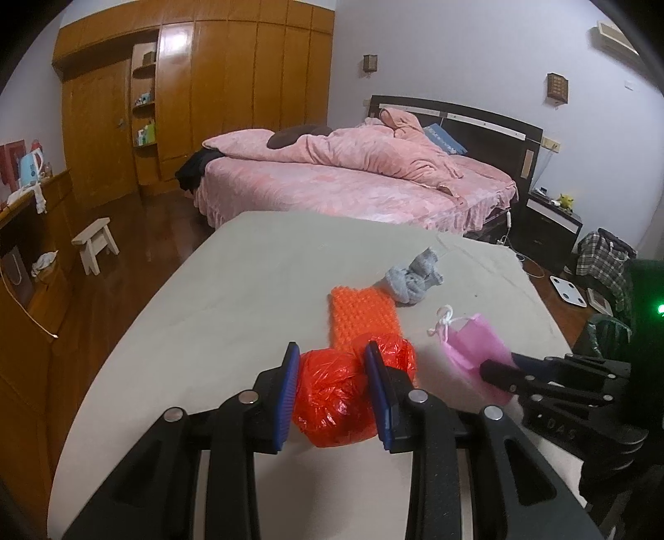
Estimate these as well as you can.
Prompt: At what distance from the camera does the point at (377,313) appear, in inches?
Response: 10.2 inches.

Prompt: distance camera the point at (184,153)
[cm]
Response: 219.0 centimetres.

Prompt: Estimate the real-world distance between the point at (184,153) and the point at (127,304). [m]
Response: 2.079 metres.

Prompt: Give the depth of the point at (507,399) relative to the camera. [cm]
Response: 14.5 centimetres.

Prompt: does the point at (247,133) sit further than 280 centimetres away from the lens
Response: No.

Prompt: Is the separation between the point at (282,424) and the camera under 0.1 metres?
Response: Yes.

